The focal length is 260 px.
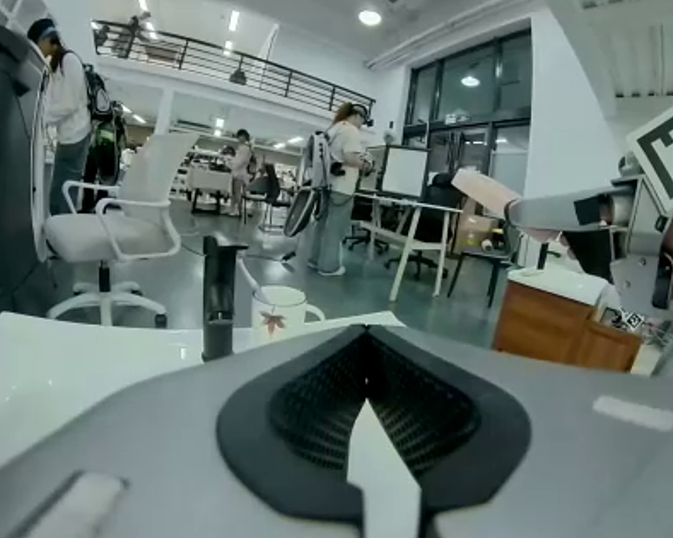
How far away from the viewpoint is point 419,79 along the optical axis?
15.716 ft

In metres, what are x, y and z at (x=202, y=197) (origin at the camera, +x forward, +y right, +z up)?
(3.960, -2.256, 1.108)

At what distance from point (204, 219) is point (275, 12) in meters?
4.61

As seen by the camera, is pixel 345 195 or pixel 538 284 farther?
pixel 345 195

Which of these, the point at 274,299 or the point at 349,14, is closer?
the point at 274,299

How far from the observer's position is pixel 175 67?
12.032 ft

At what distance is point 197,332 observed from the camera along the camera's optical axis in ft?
1.25

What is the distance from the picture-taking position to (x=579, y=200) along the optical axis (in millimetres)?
144

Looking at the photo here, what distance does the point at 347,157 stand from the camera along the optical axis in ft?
5.92

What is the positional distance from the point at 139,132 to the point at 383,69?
589.6 cm

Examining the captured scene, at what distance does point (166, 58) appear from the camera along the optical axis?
3.51 m

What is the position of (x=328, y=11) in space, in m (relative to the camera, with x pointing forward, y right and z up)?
(3.950, -0.316, 5.667)

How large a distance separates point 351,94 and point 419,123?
1905 millimetres

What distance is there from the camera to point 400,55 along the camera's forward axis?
447.4cm

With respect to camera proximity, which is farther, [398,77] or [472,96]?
[398,77]

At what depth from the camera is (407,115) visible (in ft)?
17.11

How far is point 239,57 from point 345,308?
5804 mm
